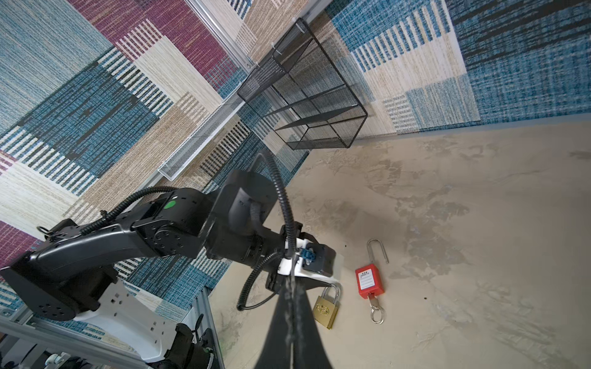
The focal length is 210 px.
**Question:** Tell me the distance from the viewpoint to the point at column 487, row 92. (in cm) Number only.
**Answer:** 41.3

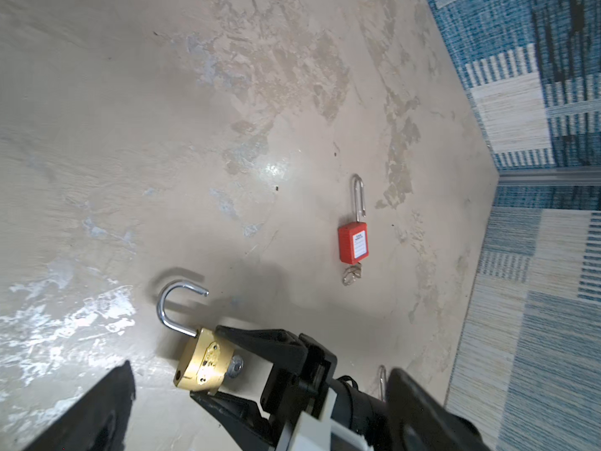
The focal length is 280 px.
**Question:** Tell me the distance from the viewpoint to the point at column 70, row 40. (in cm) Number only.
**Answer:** 16.9

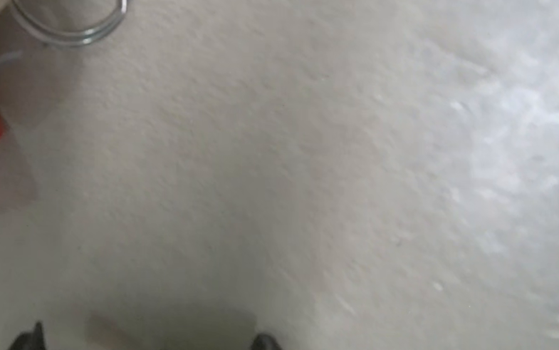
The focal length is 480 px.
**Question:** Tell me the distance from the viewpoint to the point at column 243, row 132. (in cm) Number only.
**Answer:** 8.6

